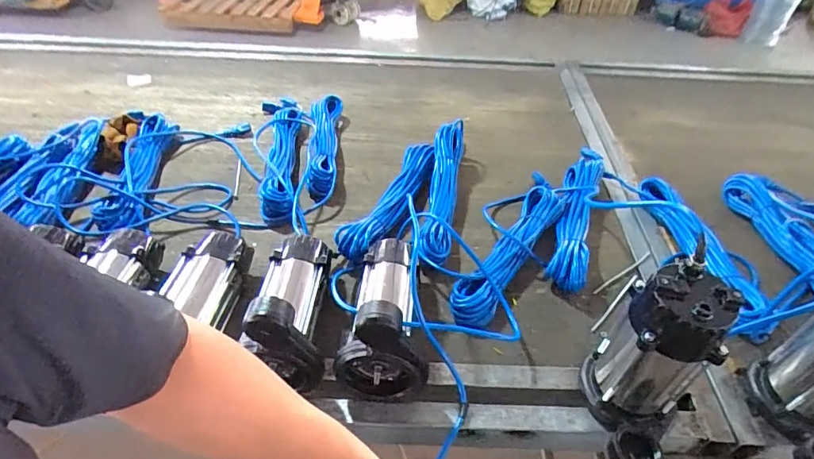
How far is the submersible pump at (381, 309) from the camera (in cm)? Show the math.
Edge pixels: (409, 244), (365, 397)
Physical size ~ 22.7 cm
Size in pixels = sqrt((409 - 365)**2 + (397 - 244)**2) = 159 px
Focal length ~ 460 px
Distance from the camera = focal length * physical size / size in pixels = 460 * 22.7 / 159 = 65.7 cm
